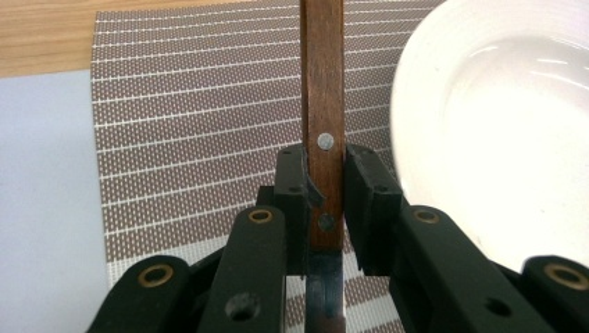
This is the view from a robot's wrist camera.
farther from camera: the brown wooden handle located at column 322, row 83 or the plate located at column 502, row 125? The plate is more distant.
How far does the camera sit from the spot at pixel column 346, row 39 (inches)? 7.4 inches or so.
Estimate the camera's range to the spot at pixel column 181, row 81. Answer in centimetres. It's 16.0 centimetres away.
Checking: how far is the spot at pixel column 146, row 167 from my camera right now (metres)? The camera is 0.142 metres from the spot at pixel column 146, row 167.
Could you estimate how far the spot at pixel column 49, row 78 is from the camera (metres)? Roughly 0.149 metres.
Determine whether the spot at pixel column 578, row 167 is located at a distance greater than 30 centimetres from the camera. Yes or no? no
